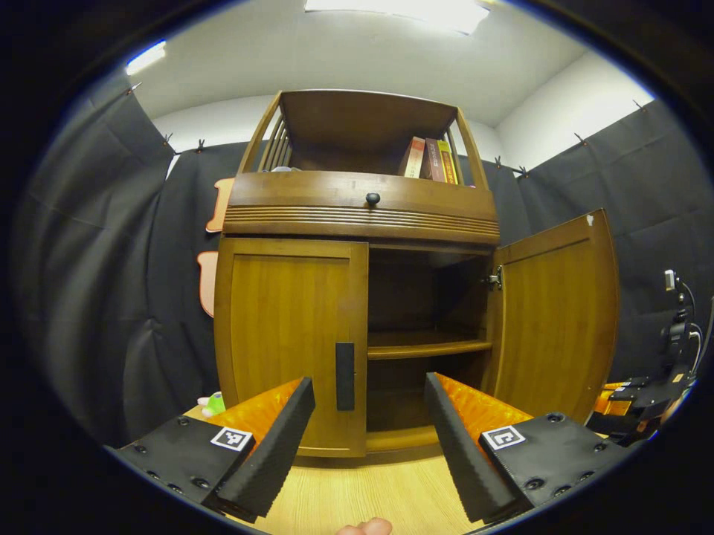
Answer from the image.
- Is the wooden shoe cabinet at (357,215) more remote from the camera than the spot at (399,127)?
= Nope.
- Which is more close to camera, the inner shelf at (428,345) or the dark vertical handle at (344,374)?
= dark vertical handle
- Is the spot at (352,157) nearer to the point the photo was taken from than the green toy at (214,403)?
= Nope.
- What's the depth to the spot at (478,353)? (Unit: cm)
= 46.9
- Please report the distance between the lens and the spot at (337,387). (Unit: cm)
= 34.7
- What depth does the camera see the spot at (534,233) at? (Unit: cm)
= 103.6
